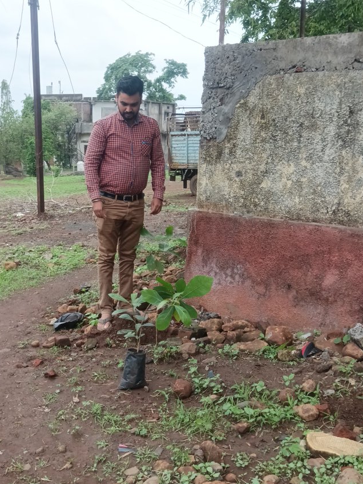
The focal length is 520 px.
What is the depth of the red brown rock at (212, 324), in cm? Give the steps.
Edge pixels: (199, 325), (222, 324)
Actual span ~ 16.9 cm
Span in pixels = sqrt((222 - 199)**2 + (325 - 324)**2) = 23 px
Distance = focal length * actual span / span in pixels = 520 * 16.9 / 23 = 382.1 cm
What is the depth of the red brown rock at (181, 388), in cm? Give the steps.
Edge pixels: (182, 378), (182, 399)
Actual span ~ 11.8 cm
Span in pixels = 399 - 378 = 21 px
Distance = focal length * actual span / span in pixels = 520 * 11.8 / 21 = 292.2 cm
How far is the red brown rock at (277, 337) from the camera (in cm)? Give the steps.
Edge pixels: (264, 335), (293, 335)
Actual span ~ 19.0 cm
Span in pixels = 293 - 264 = 29 px
Distance = focal length * actual span / span in pixels = 520 * 19.0 / 29 = 340.7 cm
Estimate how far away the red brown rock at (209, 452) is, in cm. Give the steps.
Edge pixels: (202, 451), (222, 451)
Actual span ~ 9.2 cm
Span in pixels = 222 - 202 = 20 px
Distance = focal length * actual span / span in pixels = 520 * 9.2 / 20 = 239.2 cm
